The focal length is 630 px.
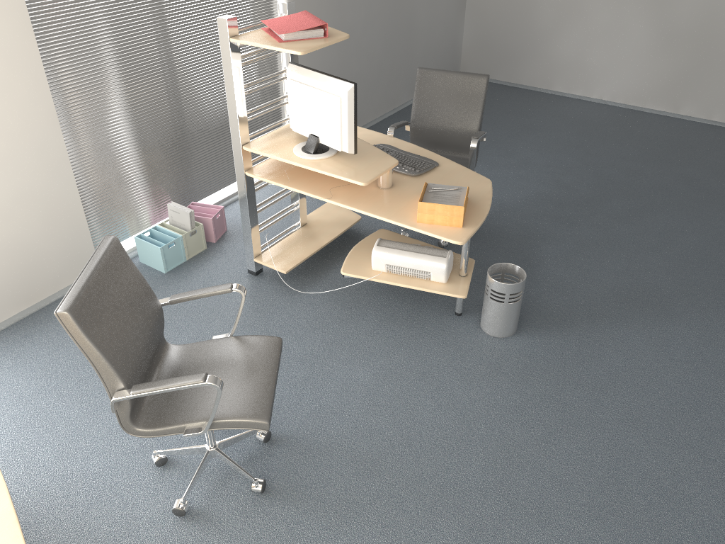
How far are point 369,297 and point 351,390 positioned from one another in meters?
0.80

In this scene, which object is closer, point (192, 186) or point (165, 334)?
point (165, 334)

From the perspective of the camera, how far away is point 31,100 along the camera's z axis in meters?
3.32

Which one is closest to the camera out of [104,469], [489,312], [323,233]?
[104,469]

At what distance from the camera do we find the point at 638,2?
6.13 meters

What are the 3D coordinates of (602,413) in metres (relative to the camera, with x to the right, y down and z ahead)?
(1.17, 0.69, 3.06)

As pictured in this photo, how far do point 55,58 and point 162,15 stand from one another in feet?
2.54

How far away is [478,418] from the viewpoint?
9.92ft

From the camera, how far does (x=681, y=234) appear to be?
4.46 meters

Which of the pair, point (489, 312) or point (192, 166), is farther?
point (192, 166)

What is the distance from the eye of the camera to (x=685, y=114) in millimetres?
6356

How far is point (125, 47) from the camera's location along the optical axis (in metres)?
3.76

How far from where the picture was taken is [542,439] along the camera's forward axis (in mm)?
2921

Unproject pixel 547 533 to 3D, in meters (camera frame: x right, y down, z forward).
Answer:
(0.74, 1.05, 2.52)

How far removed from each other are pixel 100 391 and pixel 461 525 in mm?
1884

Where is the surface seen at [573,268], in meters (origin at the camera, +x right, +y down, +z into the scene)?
(1.38, -0.02, 4.10)

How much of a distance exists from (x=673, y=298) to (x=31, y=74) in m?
3.86

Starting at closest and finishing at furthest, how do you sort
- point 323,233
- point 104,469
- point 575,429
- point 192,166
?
point 104,469 → point 575,429 → point 323,233 → point 192,166

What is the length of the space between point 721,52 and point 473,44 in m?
2.56

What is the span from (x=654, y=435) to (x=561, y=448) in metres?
0.46

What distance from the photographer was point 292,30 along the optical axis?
314 cm

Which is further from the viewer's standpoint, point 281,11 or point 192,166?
point 192,166

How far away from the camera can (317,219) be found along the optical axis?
14.3 feet
